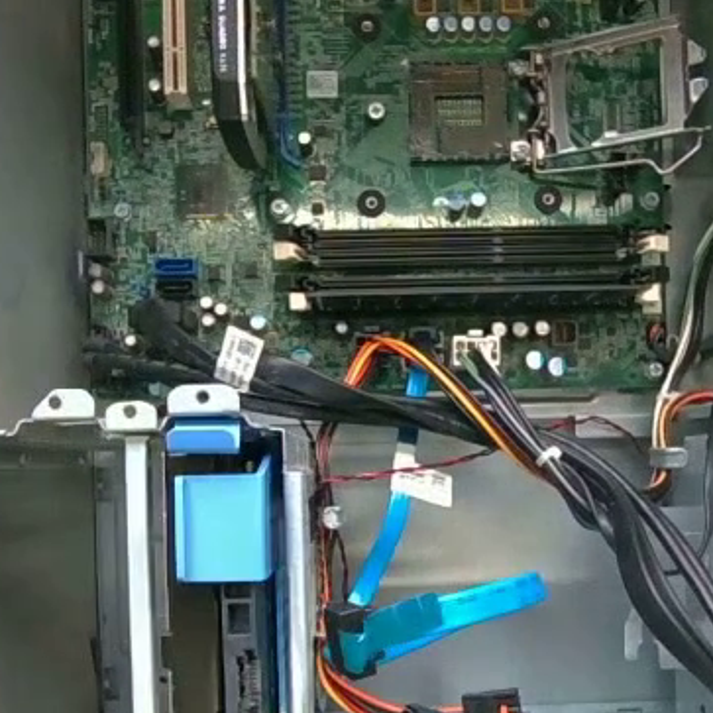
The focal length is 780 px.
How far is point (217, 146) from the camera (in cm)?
32.8
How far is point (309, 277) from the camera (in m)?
0.314
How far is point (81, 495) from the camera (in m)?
0.326
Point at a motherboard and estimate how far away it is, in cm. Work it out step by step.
Pixel: (311, 173)
Opposite edges: (87, 193), (664, 193)
Span in the image = 664 - 87 = 577 px
Actual span ≈ 24.4 cm
Distance from the camera = focal length × actual span / span in the image = 780 × 24.4 / 577 = 33.0 cm
